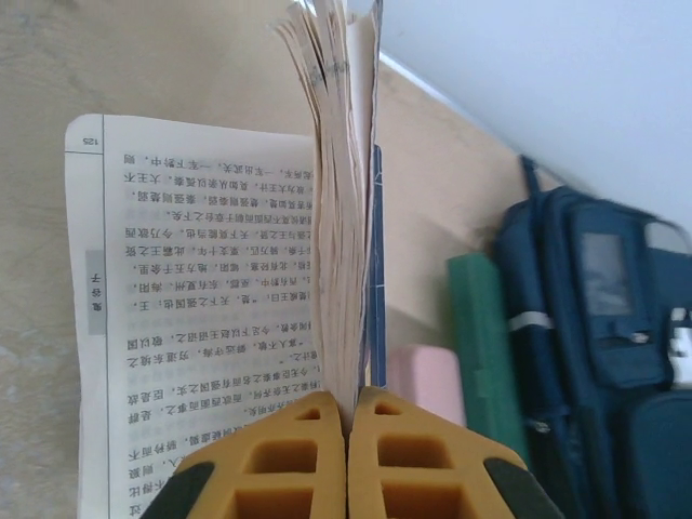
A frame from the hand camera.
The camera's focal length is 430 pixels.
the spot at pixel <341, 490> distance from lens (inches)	2.3
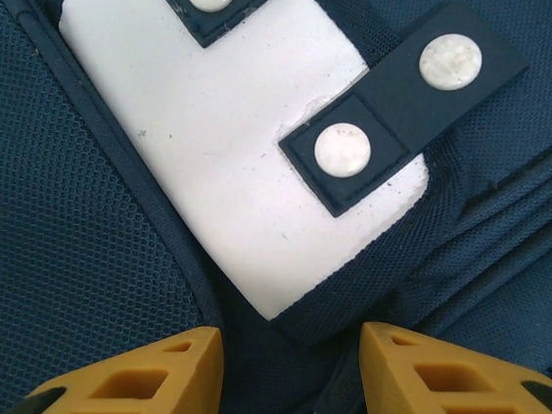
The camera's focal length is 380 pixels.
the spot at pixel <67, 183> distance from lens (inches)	3.9
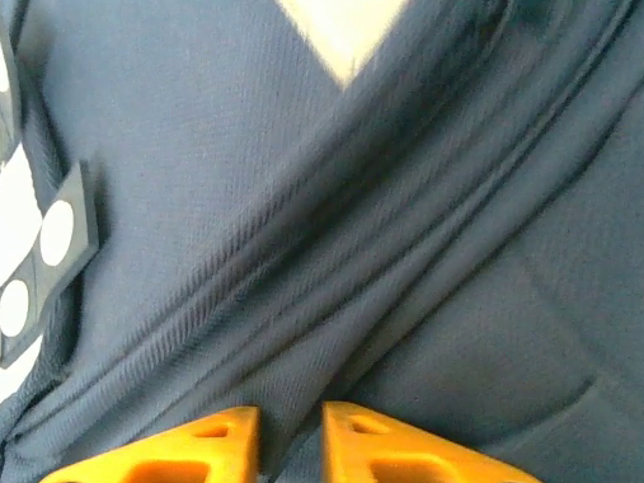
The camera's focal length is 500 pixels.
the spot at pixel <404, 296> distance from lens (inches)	3.2
